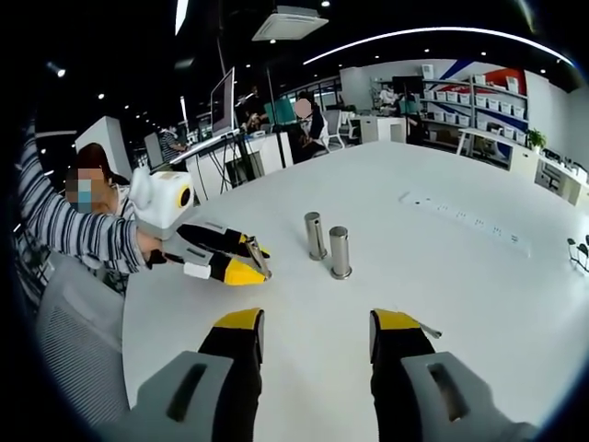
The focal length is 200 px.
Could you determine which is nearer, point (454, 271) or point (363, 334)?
point (363, 334)

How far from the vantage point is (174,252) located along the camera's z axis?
18.1 cm

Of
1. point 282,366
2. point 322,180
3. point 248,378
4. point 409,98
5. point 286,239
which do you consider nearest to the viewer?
point 248,378

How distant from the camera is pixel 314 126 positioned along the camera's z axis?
2307 millimetres

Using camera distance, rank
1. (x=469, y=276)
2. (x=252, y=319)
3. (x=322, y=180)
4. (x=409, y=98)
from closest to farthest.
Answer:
(x=252, y=319) → (x=469, y=276) → (x=322, y=180) → (x=409, y=98)

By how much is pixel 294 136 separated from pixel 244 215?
7.453 feet

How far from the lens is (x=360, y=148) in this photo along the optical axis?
815 millimetres

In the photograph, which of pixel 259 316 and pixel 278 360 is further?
pixel 278 360

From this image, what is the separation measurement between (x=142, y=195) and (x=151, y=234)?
4.7cm

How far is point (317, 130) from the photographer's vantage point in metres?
2.323

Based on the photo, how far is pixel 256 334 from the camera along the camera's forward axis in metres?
0.080

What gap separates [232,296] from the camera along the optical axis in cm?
22.7

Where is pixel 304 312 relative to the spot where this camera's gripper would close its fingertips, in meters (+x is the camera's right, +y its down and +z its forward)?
(-0.006, 0.031, 0.071)

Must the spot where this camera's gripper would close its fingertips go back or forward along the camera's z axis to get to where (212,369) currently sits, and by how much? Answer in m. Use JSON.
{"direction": "back", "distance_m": 0.076}

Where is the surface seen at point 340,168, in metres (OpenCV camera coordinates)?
(0.109, -0.183, 0.592)

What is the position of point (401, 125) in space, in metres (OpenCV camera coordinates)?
(1.881, -1.985, 3.165)

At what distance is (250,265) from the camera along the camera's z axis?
23.9 cm

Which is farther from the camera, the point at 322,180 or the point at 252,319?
the point at 322,180

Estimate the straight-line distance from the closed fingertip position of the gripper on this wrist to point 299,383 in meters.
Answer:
0.076

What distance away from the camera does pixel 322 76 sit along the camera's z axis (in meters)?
4.580

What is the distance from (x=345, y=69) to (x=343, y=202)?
21.555 feet

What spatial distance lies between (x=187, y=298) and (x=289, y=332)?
0.531 ft

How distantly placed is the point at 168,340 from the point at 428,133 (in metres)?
5.579

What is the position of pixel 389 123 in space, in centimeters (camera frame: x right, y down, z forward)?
(154.4, -189.8, 303.5)

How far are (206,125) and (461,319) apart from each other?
507.4cm

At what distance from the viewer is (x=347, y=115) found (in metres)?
3.392

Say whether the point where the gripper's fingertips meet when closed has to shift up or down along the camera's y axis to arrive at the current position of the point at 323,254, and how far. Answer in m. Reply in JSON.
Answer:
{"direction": "up", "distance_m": 0.023}
